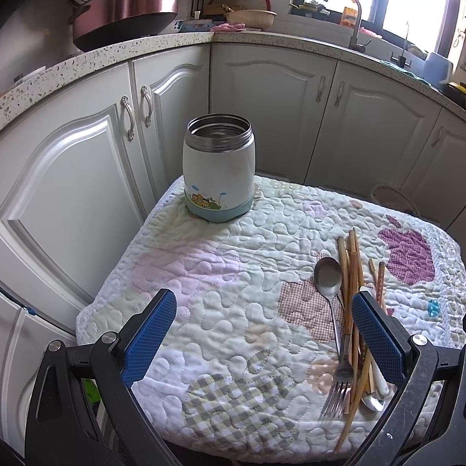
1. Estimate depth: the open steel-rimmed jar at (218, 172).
About 24.9 cm from the camera.
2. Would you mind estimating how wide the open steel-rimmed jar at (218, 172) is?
9.4 cm
